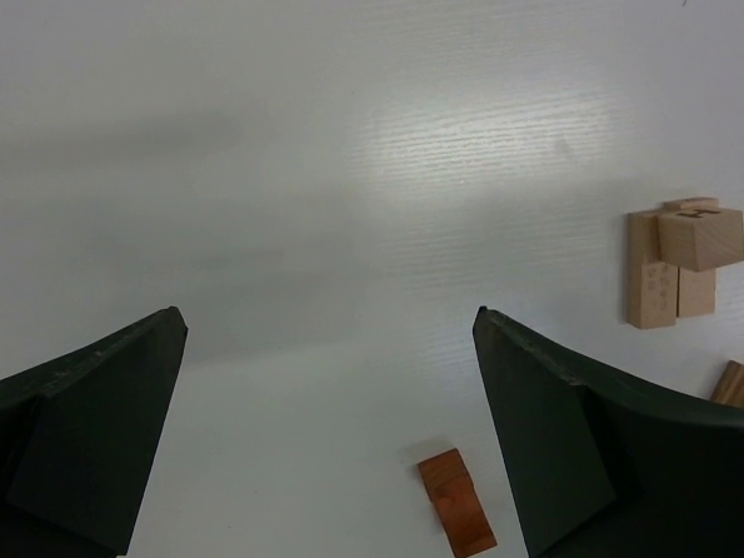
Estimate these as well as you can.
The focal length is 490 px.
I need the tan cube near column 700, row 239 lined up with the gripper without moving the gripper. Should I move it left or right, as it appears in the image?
Left
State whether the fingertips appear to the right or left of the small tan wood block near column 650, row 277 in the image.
Left
